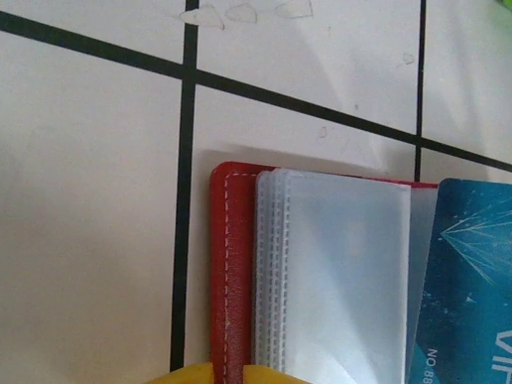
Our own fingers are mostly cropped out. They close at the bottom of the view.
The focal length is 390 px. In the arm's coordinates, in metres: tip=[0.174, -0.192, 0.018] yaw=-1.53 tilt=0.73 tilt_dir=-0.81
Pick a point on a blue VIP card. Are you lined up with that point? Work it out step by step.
Blue VIP card: at (476, 326)
Where the gripper would land, going straight down: (216, 377)
Gap right in the image ~ 0.081 m
Gap up in the image ~ 0.007 m
Image right, in the arm's axes = (cos(yaw), sin(yaw)) = (cos(-1.53), sin(-1.53)) = (0.041, -0.999)
Image up, in the arm's axes = (-sin(yaw), cos(yaw)) = (0.999, 0.041)
Move = gap right * image right + gap up * image up = 0.081 * (0.041, -0.999) + 0.007 * (0.999, 0.041) = (0.010, -0.081) m
New position = tip + move = (0.174, -0.192) + (0.010, -0.081) = (0.184, -0.273) m
Distance to move = sqrt(0.010**2 + (-0.081)**2) = 0.082 m
Lined up (within 0.02 m)? 0.082 >= 0.02, so no
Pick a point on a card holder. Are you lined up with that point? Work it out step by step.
Card holder: at (230, 248)
Where the gripper would land, going straight down: (216, 377)
Gap right in the image ~ 0.003 m
Gap up in the image ~ 0.032 m
Image right, in the arm's axes = (cos(yaw), sin(yaw)) = (cos(-1.53), sin(-1.53)) = (0.041, -0.999)
Image up, in the arm's axes = (-sin(yaw), cos(yaw)) = (0.999, 0.041)
Move = gap right * image right + gap up * image up = 0.003 * (0.041, -0.999) + 0.032 * (0.999, 0.041) = (0.032, -0.002) m
New position = tip + move = (0.174, -0.192) + (0.032, -0.002) = (0.206, -0.194) m
Distance to move = sqrt(0.032**2 + (-0.002)**2) = 0.032 m
Lined up (within 0.02 m)? 0.032 >= 0.02, so no
